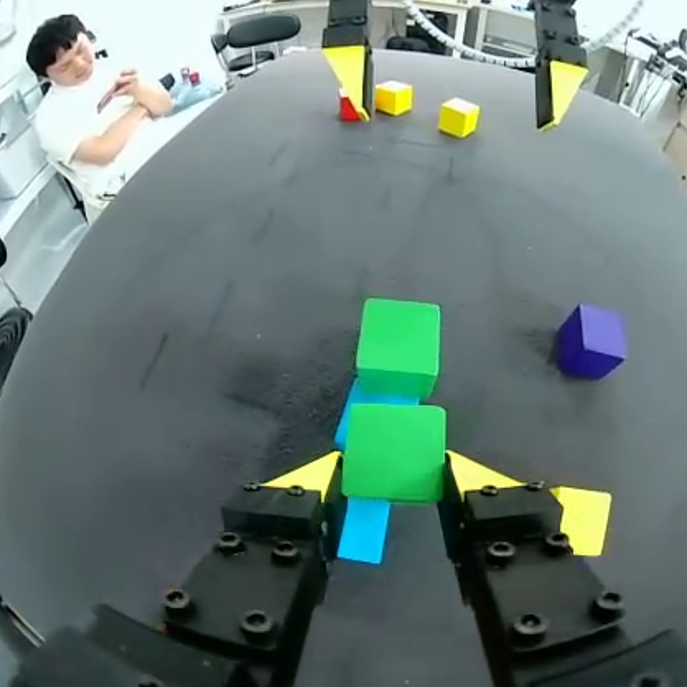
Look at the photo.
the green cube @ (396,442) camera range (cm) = 10.4
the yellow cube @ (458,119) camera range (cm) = 30.1
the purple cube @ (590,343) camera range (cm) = 16.6
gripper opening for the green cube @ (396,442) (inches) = 1.2
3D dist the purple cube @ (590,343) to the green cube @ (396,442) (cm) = 12.6
